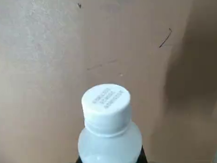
[request] Need to know the nearer one: the surface at (175, 38) or the disinfectant bottle seen at (108, 139). Reply in plain English.
[reply] That would be the disinfectant bottle seen at (108, 139).
[request] Need depth of the surface at (41, 87) from the camera. Reply in plain English.
[reply] It's roughly 9.4 inches from the lens.
[request] Compute the depth of the surface at (202, 132) in camera coordinates. Reply in plain English.
[reply] About 8.6 inches from the camera.
[request] How far does the disinfectant bottle seen at (108, 139) sit from the surface at (175, 38)? Reply in plain English.
[reply] About 4.6 inches.
[request] depth of the surface at (183, 160)
Reply in plain English.
[reply] 10.0 inches or so.
[request] How far from the surface at (183, 160) is the surface at (143, 38)? Reply in plain English.
[reply] I'd say 7.7 inches.
